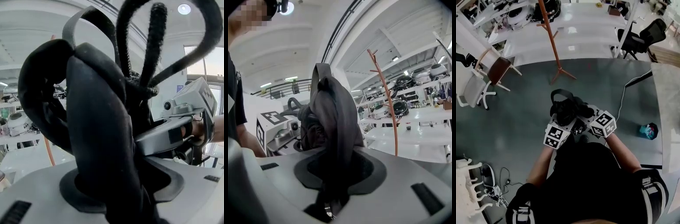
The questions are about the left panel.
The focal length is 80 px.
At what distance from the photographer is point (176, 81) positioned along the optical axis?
9.588ft

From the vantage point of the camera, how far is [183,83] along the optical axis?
105.81 inches

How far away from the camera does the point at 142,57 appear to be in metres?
1.850

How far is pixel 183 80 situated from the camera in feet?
8.766
